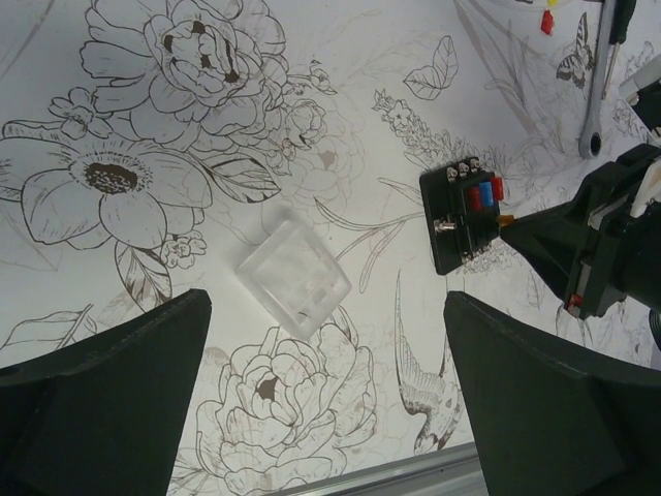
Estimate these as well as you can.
How far back from the lens is the surface at (598, 113)?
Answer:
It's about 0.454 meters away.
The surface at (347, 302) — depth?
Answer:
The surface at (347, 302) sits about 0.289 meters away.
i need the depth for the surface at (417, 183)
Answer:
Roughly 0.316 meters from the viewpoint.
